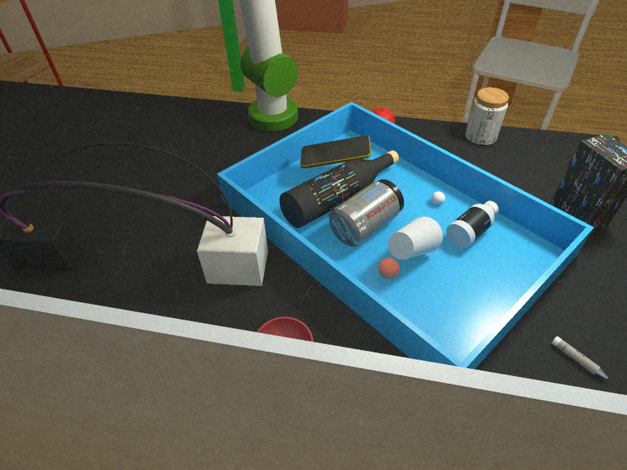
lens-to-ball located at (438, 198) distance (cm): 94.6
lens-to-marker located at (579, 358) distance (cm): 70.8
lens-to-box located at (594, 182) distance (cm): 84.2
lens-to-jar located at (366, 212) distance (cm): 84.5
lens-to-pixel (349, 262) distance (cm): 86.4
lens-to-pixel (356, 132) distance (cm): 115.2
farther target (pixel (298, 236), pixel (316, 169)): pixel (316, 169)
